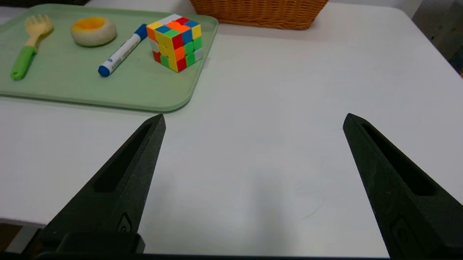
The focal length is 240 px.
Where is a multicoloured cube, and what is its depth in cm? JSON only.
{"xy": [174, 33], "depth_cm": 31.2}
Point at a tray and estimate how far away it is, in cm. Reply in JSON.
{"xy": [143, 87], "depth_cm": 32.4}
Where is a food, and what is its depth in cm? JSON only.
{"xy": [92, 29], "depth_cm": 37.4}
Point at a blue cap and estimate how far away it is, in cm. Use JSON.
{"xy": [140, 31], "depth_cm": 39.9}
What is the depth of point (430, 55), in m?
0.407
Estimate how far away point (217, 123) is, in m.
0.286
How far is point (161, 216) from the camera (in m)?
0.210
